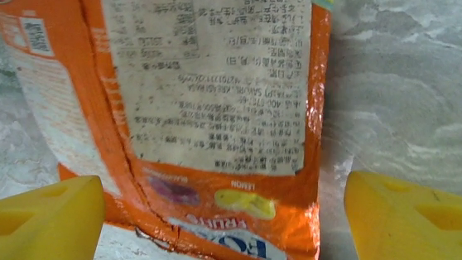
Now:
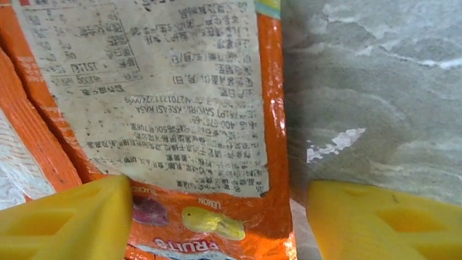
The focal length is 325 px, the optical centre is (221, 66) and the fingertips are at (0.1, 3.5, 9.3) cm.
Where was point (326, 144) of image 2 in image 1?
[366, 127]
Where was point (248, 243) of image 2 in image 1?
[277, 222]
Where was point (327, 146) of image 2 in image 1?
[367, 129]
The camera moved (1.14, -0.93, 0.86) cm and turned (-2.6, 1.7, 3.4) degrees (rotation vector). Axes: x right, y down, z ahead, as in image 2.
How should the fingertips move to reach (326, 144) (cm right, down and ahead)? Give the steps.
Match in image 1: (366, 127)
Lens distortion: small
Corrected for the turn = (366, 127) rotated by (2.6, -1.7, -3.4) degrees = (356, 103)
Shift in y = 103 - 144 = -41 px
Pixels from centre = 103 - 66 = 37 px
Depth = (focal length * move down - pixels from centre * move ahead) / shift = (325 * (-0.93) - 37 * 0.86) / (-41) = (-302.25 - 31.82) / (-41) = -334.07 / (-41) = 8.1 cm
Right of the camera = (x - centre x) * depth / focal length = (326 - 221) * 8.1 / 325 = 2.6 cm
Down from the camera = (y - centre y) * depth / focal length = (144 - 66) * 8.1 / 325 = 1.9 cm
Offset = (right, down, depth) - fingertips = (2.6, 1.9, 8.1) - (0.1, 3.5, 9.3) = (2.5, -1.6, -1.2) cm
Would closing now pinch that exact spot? no
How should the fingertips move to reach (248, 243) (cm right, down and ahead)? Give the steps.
Match in image 1: (277, 222)
Lens distortion: small
Corrected for the turn = (277, 222) rotated by (2.6, -1.7, -3.4) degrees = (275, 200)
Shift in y = 200 - 243 = -43 px
Pixels from centre = 200 - 66 = 134 px
Depth = (focal length * move down - pixels from centre * move ahead) / shift = (325 * (-0.93) - 134 * 0.86) / (-43) = (-302.25 - 115.24) / (-43) = -417.49 / (-43) = 9.7 cm
Right of the camera = (x - centre x) * depth / focal length = (248 - 221) * 9.7 / 325 = 0.8 cm
Down from the camera = (y - centre y) * depth / focal length = (243 - 66) * 9.7 / 325 = 5.3 cm
Offset = (right, down, depth) - fingertips = (0.8, 5.3, 9.7) - (0.1, 3.5, 9.3) = (0.7, 1.8, 0.4) cm
Would closing now pinch that exact spot? maybe
